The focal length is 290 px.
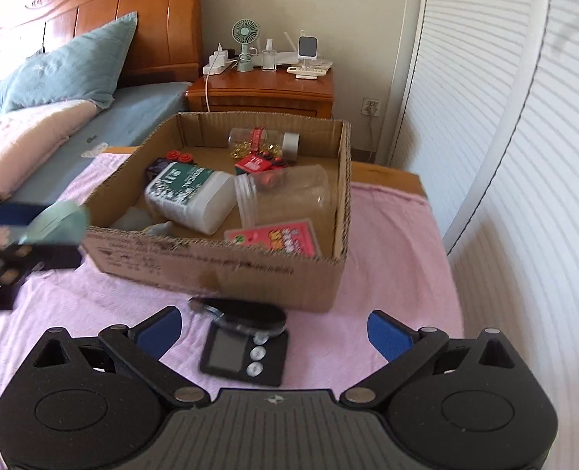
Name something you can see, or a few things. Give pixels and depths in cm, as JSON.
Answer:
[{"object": "pocket scale", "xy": [245, 352], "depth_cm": 22.2}]

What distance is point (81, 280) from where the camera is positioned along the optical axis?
26.5cm

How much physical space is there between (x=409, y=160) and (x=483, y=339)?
1.13 meters

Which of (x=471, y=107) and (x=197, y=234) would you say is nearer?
(x=197, y=234)

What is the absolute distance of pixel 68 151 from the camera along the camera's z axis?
24.41 inches

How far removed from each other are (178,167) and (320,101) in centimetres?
66.3

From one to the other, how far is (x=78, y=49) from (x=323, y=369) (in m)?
1.26

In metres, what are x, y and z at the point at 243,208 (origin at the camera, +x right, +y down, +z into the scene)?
(-0.043, -0.025, 0.269)

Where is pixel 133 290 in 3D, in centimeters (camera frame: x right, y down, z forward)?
(-15.9, 5.6, 26.3)

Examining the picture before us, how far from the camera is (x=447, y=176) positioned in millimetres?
728

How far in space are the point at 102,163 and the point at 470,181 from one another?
78.4 cm

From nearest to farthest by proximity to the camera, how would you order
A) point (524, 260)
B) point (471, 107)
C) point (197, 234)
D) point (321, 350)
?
point (321, 350), point (197, 234), point (524, 260), point (471, 107)

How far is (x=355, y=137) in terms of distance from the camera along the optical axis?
132.6cm

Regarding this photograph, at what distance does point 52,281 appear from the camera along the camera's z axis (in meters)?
0.26

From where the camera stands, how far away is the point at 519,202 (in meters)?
0.37

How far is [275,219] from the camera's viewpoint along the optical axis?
292 millimetres

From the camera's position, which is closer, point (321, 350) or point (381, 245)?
point (321, 350)

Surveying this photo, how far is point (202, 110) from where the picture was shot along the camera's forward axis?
0.88 meters
